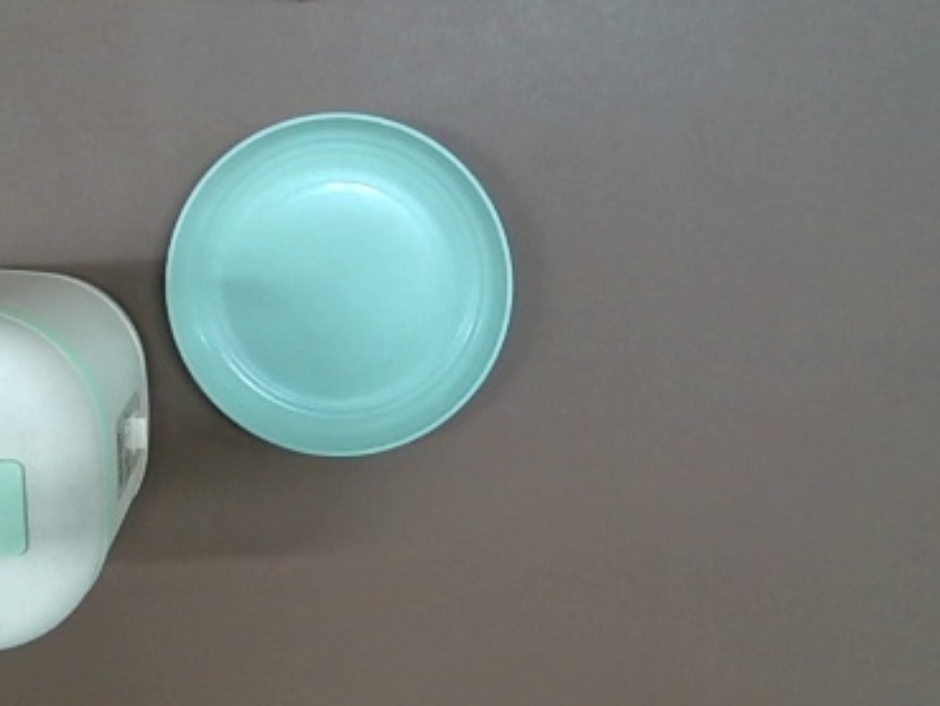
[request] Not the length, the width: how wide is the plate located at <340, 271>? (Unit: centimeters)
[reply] I'd estimate 20.0 centimeters.
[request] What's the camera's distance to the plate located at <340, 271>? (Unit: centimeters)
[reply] Its depth is about 58.5 centimeters.
